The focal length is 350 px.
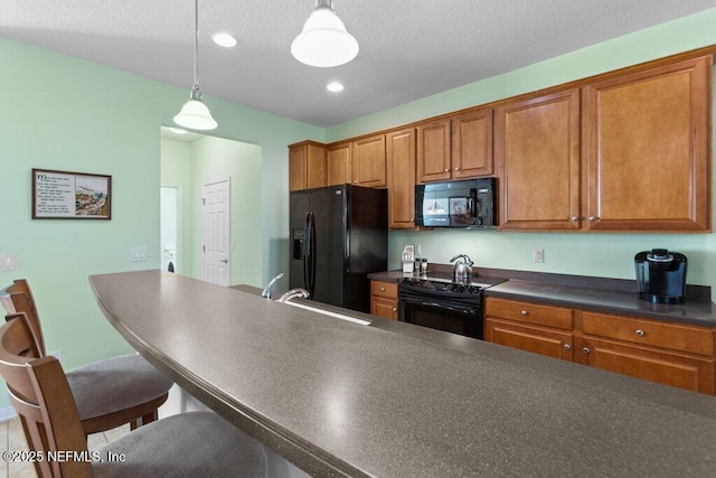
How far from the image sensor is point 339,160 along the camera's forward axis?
4.12m

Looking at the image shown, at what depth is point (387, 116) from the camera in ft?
13.0

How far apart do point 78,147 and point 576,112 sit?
12.5ft

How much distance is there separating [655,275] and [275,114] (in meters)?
3.81

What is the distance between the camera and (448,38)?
2.49 meters

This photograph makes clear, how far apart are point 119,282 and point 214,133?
232cm

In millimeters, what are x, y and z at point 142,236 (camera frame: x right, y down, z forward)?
(-1928, -20, 3113)

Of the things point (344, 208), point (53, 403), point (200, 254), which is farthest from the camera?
point (200, 254)

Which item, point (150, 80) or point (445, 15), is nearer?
point (445, 15)

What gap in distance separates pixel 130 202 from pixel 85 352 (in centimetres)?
128

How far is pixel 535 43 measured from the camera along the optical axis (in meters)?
2.56

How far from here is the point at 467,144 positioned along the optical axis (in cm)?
306

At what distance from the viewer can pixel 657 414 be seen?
1.70 feet

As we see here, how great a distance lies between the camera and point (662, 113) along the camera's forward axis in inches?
85.0

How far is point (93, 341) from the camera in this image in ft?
9.36

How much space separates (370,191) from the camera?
357 centimetres

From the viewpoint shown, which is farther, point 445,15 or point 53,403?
point 445,15

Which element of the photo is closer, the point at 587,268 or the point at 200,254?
the point at 587,268

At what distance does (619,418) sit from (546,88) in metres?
2.74

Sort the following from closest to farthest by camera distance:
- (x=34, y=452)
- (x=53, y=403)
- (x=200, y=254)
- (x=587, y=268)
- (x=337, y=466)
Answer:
(x=337, y=466), (x=53, y=403), (x=34, y=452), (x=587, y=268), (x=200, y=254)

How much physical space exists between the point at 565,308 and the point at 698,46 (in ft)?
6.13

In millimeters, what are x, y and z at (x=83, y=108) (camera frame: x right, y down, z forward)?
(-2201, -1049, 2787)

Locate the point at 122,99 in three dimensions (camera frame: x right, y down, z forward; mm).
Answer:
(-2023, -1202, 2988)
